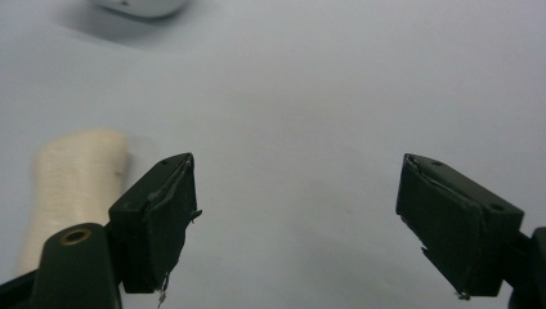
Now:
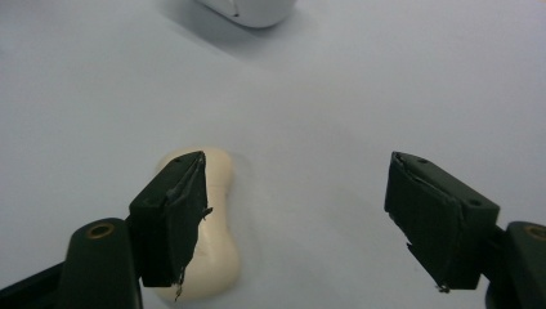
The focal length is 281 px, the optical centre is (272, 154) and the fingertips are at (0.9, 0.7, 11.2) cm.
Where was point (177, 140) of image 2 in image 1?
[70, 128]
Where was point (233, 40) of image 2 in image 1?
[132, 34]
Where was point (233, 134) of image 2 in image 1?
[133, 116]
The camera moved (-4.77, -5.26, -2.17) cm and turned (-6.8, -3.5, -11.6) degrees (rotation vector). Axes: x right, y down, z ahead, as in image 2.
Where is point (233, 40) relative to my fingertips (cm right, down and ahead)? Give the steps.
In image 1: (132, 34)
Lens distortion: small
With the camera's turn undone = (132, 34) rotated by (6.8, 3.5, 11.6) degrees = (175, -29)
Shift in y = -29 - 40 = -69 px
Pixels from centre = -29 - 154 = -183 px
Depth = (focal length · move down - pixels from centre · move ahead) / shift = (281 · (-5.26) - (-183) · (-2.17)) / (-69) = (-1478.06 - 397.11) / (-69) = -1875.17 / (-69) = 27.2 cm
Right of the camera = (x - centre x) · depth / focal length = (233 - 272) · 27.2 / 281 = -3.8 cm
Down from the camera = (y - centre y) · depth / focal length = (40 - 154) · 27.2 / 281 = -11.0 cm
Offset = (right, down, depth) - fingertips = (-3.8, -11.0, 27.2) - (0.9, 0.7, 11.2) = (-4.7, -11.7, 16.0) cm
Would closing now pinch that exact spot? no
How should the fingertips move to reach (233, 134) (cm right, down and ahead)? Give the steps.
In image 1: (133, 116)
Lens distortion: small
With the camera's turn undone = (133, 116) rotated by (6.8, 3.5, 11.6) degrees = (164, 57)
Shift in y = 57 - 134 = -77 px
Pixels from centre = 57 - 154 = -97 px
Depth = (focal length · move down - pixels from centre · move ahead) / shift = (281 · (-5.26) - (-97) · (-2.17)) / (-77) = (-1478.06 - 210.49) / (-77) = -1688.55 / (-77) = 21.9 cm
Right of the camera = (x - centre x) · depth / focal length = (233 - 272) · 21.9 / 281 = -3.0 cm
Down from the camera = (y - centre y) · depth / focal length = (134 - 154) · 21.9 / 281 = -1.6 cm
Offset = (right, down, depth) - fingertips = (-3.0, -1.6, 21.9) - (0.9, 0.7, 11.2) = (-3.9, -2.3, 10.7) cm
Would closing now pinch that exact spot? no
